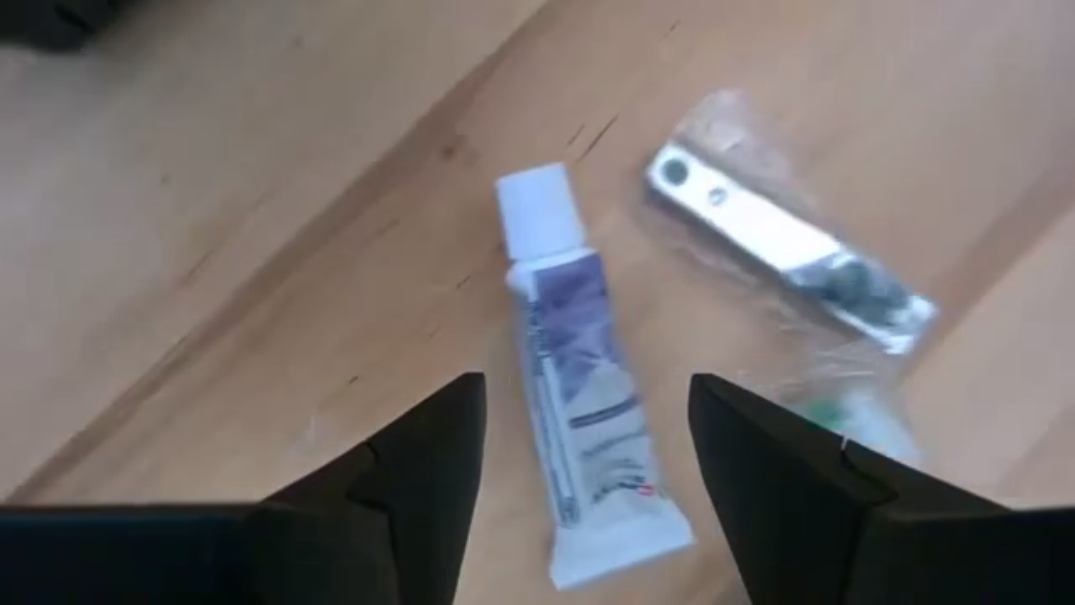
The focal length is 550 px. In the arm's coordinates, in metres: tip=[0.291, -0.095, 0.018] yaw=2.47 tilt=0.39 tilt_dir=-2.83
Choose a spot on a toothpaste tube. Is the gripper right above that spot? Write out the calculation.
Toothpaste tube: pixel (576, 387)
Going straight down, the gripper lands at: (578, 393)
Error right in the image ≈ 0.000 m
Error up in the image ≈ 0.002 m
Image right, in the arm's axes = (cos(yaw), sin(yaw)) = (cos(2.47), sin(2.47)) = (-0.783, 0.622)
Image up, in the arm's axes = (-sin(yaw), cos(yaw)) = (-0.622, -0.783)
Move = error right × image right + error up × image up = 0.000 × (-0.783, 0.622) + 0.002 × (-0.622, -0.783) = (-0.001, -0.002) m
New position = tip + move = (0.291, -0.095) + (-0.001, -0.002) = (0.290, -0.097) m
Distance to move = √((-0.001)² + (-0.002)²) = 0.002 m
Lined up (within 0.02 m)? 0.002 < 0.02, so yes
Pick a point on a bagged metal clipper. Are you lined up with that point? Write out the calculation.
Bagged metal clipper: pixel (781, 252)
Going straight down, the gripper lands at: (578, 393)
Error right in the image ≈ 0.052 m
Error up in the image ≈ 0.032 m
Image right, in the arm's axes = (cos(yaw), sin(yaw)) = (cos(2.47), sin(2.47)) = (-0.783, 0.622)
Image up, in the arm's axes = (-sin(yaw), cos(yaw)) = (-0.622, -0.783)
Move = error right × image right + error up × image up = 0.052 × (-0.783, 0.622) + 0.032 × (-0.622, -0.783) = (-0.061, 0.007) m
New position = tip + move = (0.291, -0.095) + (-0.061, 0.007) = (0.230, -0.088) m
Distance to move = √((-0.061)² + 0.007²) = 0.061 m
Lined up (within 0.02 m)? 0.061 ≥ 0.02, so no
